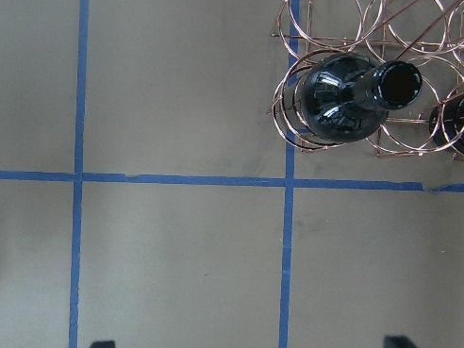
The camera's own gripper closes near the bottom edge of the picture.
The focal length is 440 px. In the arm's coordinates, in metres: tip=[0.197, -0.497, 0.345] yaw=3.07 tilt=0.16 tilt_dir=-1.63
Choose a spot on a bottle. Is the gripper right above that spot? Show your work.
Bottle: at (345, 97)
Spot straight below the gripper: (227, 249)
Gap right in the image ~ 0.085 m
Gap up in the image ~ 0.127 m
Image right, in the arm's axes = (cos(yaw), sin(yaw)) = (cos(3.07), sin(3.07)) = (-0.997, 0.072)
Image up, in the arm's axes = (-sin(yaw), cos(yaw)) = (-0.072, -0.997)
Move = gap right * image right + gap up * image up = 0.085 * (-0.997, 0.072) + 0.127 * (-0.072, -0.997) = (-0.094, -0.120) m
Goal = tip + move = (0.197, -0.497) + (-0.094, -0.120) = (0.103, -0.617) m
Distance to move = sqrt((-0.094)**2 + (-0.120)**2) = 0.152 m
Lined up (within 0.02 m)? 0.152 >= 0.02, so no
